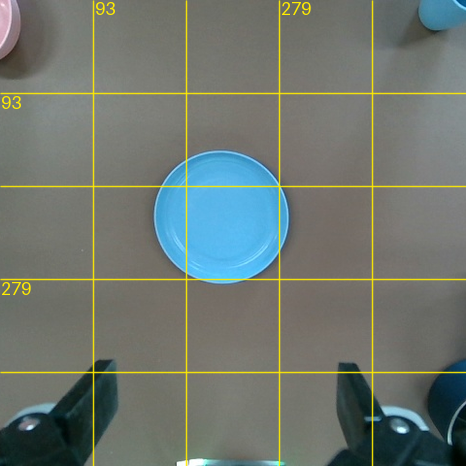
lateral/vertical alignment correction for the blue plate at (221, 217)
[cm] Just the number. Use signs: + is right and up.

(-3.7, +3.7)

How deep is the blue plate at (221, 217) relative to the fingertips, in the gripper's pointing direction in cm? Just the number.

41.3

